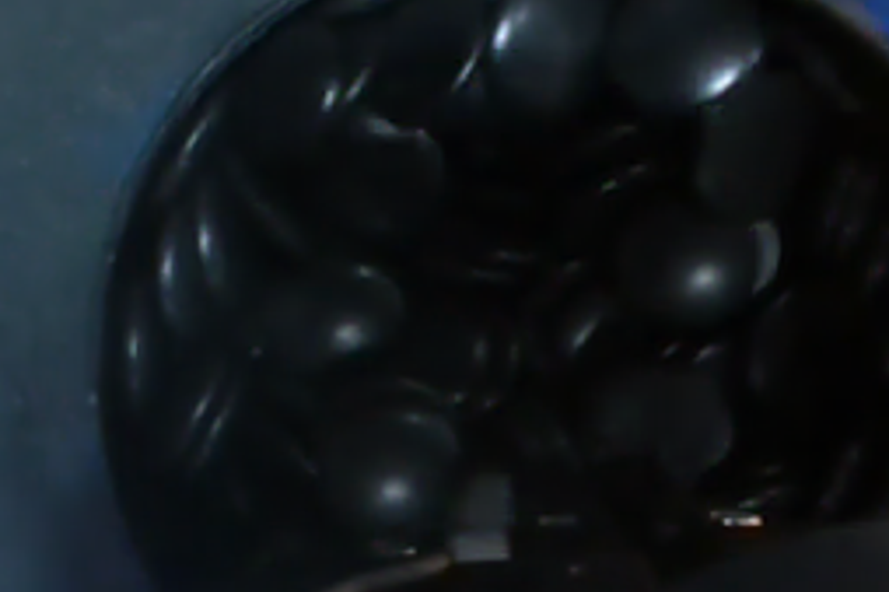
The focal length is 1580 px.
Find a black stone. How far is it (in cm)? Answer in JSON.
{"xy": [691, 19], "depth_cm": 21.8}
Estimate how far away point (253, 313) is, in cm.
22.9
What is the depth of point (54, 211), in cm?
27.5
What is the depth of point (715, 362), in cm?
23.5
